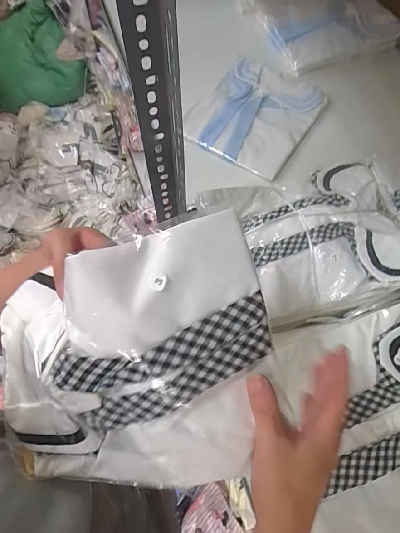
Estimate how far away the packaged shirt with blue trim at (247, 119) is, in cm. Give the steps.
Edge pixels: (194, 105), (291, 155)
Actual size ≈ 22.3 cm
Size in pixels = √((291 - 194)² + (155 - 105)²) = 109 px
Focal length ≈ 360 px
Distance from the camera = focal length · actual size / size in pixels = 360 · 22.3 / 109 = 73.7 cm
